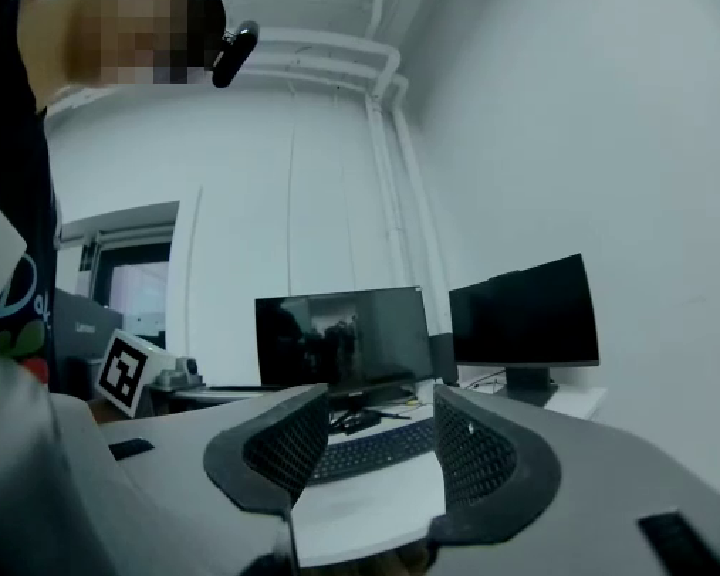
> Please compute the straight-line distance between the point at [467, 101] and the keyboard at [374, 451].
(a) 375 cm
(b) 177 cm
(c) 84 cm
(b)
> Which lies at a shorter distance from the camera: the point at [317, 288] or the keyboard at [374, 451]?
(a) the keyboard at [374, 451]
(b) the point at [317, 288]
(a)
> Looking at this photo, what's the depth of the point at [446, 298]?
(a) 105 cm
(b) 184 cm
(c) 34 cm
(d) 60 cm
(a)
